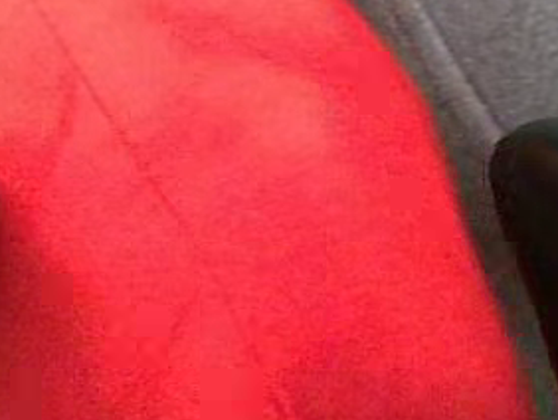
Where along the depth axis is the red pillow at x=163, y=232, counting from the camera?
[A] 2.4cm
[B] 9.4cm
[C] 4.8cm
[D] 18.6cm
[B]
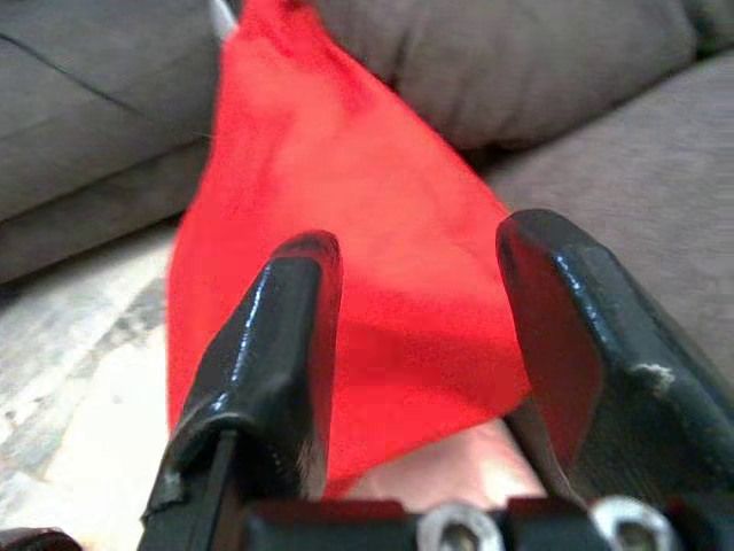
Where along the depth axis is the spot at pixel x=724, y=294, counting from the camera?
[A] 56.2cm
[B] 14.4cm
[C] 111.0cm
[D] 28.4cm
[B]
